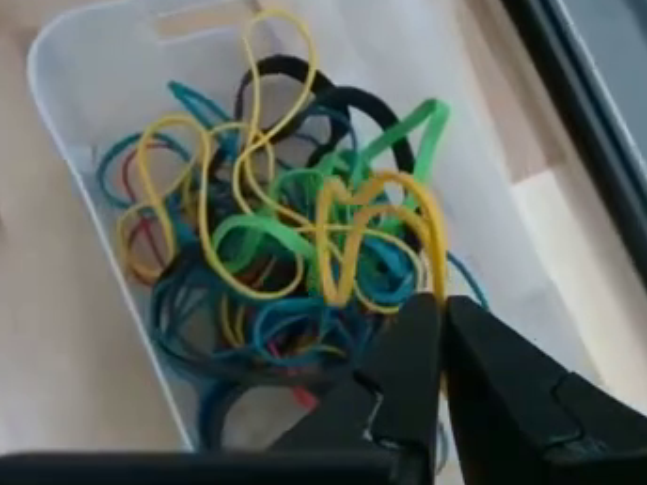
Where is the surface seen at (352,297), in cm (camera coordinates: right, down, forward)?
(1.2, 2.1, 23.9)

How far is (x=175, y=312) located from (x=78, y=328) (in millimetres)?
42

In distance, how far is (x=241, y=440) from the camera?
25.9 cm

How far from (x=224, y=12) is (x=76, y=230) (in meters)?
0.12

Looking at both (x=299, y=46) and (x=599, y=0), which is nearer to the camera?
(x=299, y=46)

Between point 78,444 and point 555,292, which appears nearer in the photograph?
point 78,444

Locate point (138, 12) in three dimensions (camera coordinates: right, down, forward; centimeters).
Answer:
(-8.3, -10.5, 28.6)

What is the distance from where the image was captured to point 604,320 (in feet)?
1.04

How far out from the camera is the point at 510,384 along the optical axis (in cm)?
7.1

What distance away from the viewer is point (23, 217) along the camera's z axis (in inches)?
10.23

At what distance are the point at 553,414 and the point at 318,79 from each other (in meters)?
0.24

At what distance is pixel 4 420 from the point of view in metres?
0.25

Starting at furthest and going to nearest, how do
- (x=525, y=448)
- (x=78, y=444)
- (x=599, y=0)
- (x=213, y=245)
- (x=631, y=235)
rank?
(x=599, y=0) → (x=631, y=235) → (x=78, y=444) → (x=213, y=245) → (x=525, y=448)

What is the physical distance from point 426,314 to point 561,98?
276 mm

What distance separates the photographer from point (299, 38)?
0.30 metres

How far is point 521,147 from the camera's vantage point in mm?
324

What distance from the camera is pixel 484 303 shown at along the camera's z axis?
29.7cm

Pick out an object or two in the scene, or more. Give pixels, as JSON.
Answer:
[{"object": "yellow rubber band", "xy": [403, 241]}]
